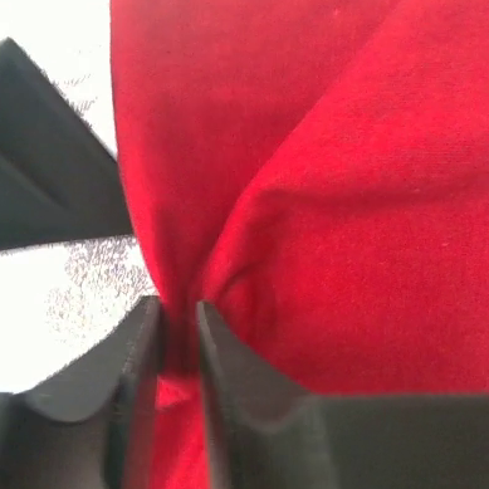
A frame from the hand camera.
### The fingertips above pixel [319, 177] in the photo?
no

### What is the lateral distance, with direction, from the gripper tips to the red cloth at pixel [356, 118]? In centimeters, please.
5 cm to the right

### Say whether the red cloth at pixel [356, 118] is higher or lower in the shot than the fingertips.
higher

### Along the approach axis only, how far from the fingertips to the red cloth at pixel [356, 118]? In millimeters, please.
40 mm

